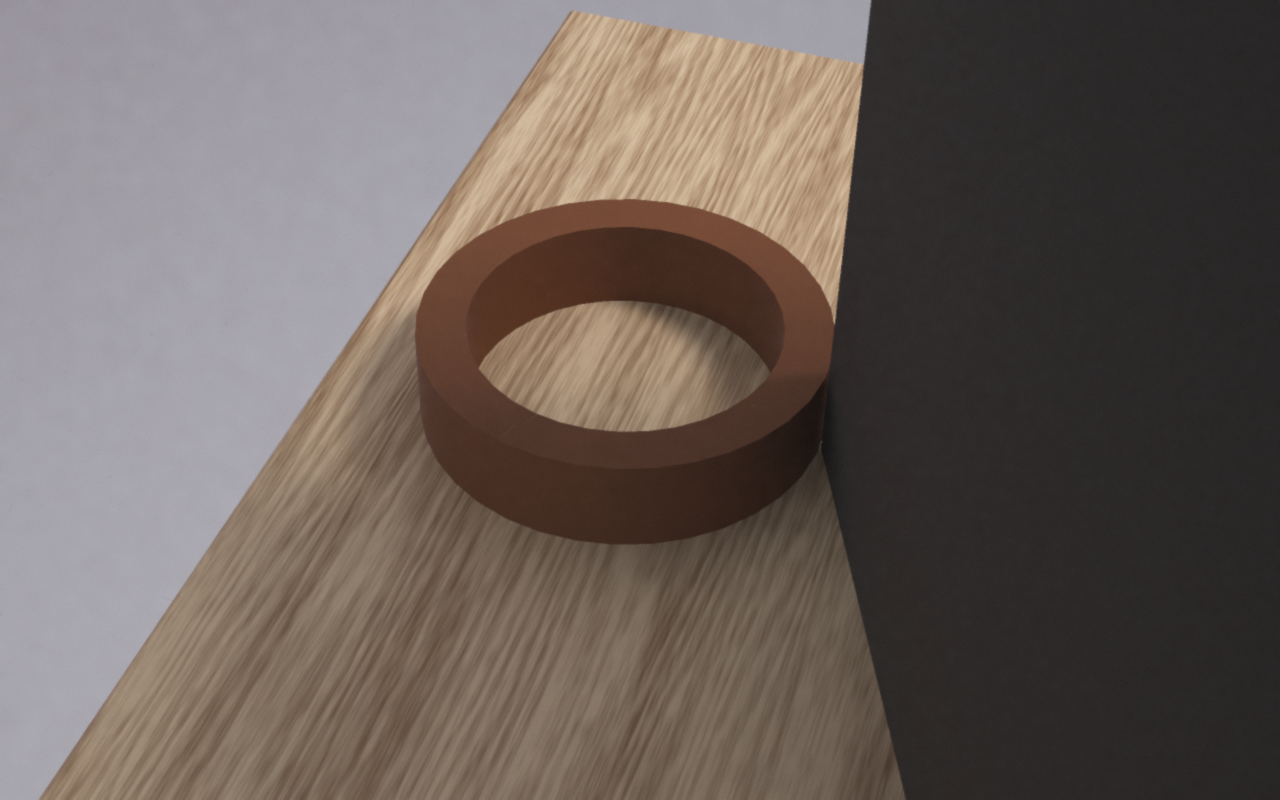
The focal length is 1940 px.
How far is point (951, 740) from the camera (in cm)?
34.8
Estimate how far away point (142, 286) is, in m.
1.79
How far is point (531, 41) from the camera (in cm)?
212.5
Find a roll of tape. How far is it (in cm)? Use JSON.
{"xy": [625, 466], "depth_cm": 42.4}
